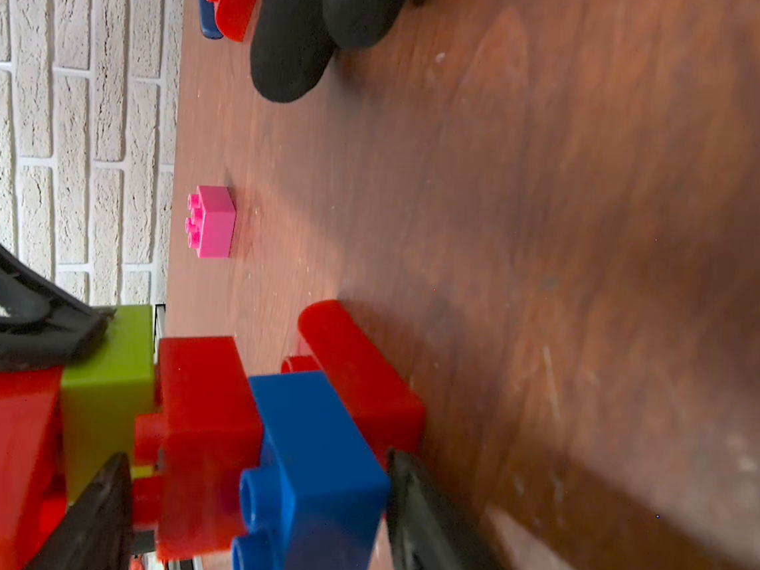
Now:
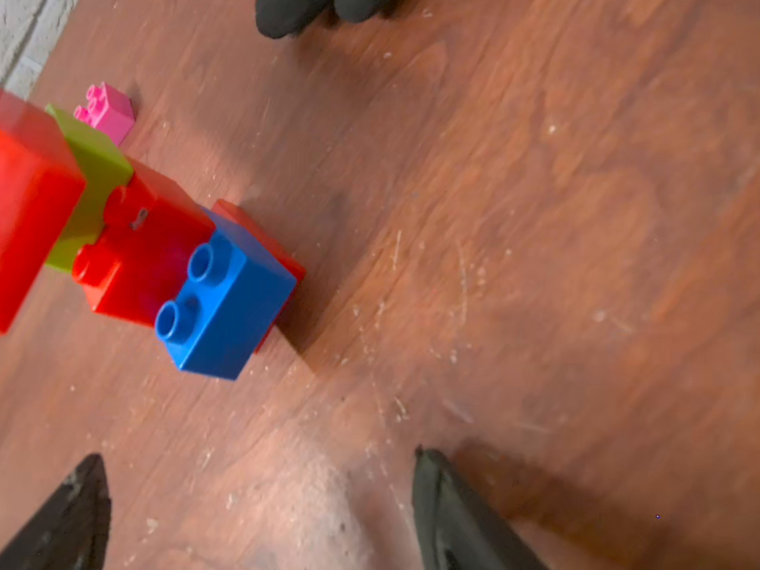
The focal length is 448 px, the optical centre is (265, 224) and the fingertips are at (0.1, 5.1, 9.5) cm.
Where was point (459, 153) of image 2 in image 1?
[604, 196]
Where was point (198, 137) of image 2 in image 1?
[284, 220]
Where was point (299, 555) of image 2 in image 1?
out of view
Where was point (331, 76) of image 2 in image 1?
[383, 109]
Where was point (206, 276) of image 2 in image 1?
[256, 522]
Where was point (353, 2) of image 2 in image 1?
[350, 30]
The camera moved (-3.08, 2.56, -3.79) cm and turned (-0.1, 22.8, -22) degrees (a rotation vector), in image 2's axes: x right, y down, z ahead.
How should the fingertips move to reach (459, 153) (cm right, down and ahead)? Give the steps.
In image 1: (604, 196)
Lens distortion: small
Without the rotation = (604, 196) rotated by (0.1, -22.8, 22) degrees = (372, 276)
Shift in y = 276 - 153 = 123 px
Pixels from centre = 276 - 224 = 52 px
Depth = (focal length × move down - pixels from centre × move ahead) / shift = (448 × 2.56 - 52 × (-3.79)) / 123 = (1146.88 - (-197.08)) / 123 = 1343.96 / 123 = 10.9 cm
Right of the camera = (x - centre x) × depth / focal length = (459 - 265) × 10.9 / 448 = 4.7 cm
Down from the camera = (y - centre y) × depth / focal length = (153 - 224) × 10.9 / 448 = -1.7 cm
From the fingertips = (right, down, depth) - fingertips = (4.7, -1.7, 10.9) - (0.1, 5.1, 9.5) = (4.6, -6.8, 1.4) cm
Between the fingers? no
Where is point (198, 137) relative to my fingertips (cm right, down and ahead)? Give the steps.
In image 1: (284, 220)
Lens distortion: small
Without the rotation = (284, 220) rotated by (0.1, -22.8, 22) degrees = (104, 191)
Shift in x = 104 - 198 = -94 px
Pixels from centre = 104 - 265 = -161 px
Depth = (focal length × move right - pixels from centre × move ahead) / shift = (448 × (-3.08) - (-161) × (-3.79)) / (-94) = (-1379.84 - 610.19) / (-94) = -1990.03 / (-94) = 21.2 cm
Right of the camera ≈ -3.2 cm
Down from the camera ≈ -3.8 cm
From the fingertips = (right, down, depth) - fingertips = (-3.2, -3.8, 21.2) - (0.1, 5.1, 9.5) = (-3.3, -8.9, 11.7) cm
Between the fingers? no
